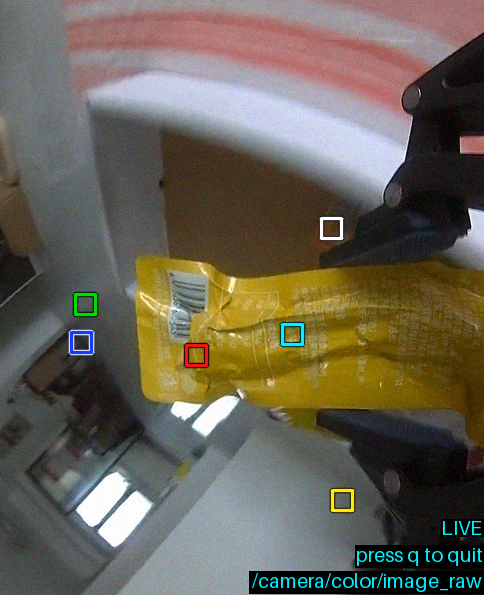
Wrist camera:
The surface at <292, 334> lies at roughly 11 cm from the camera.
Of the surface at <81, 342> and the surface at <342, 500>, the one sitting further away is the surface at <81, 342>.
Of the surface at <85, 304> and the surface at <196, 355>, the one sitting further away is the surface at <85, 304>.
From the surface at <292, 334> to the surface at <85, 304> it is 310 cm.
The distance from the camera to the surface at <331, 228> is 30 cm.
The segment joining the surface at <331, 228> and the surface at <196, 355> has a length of 22 cm.
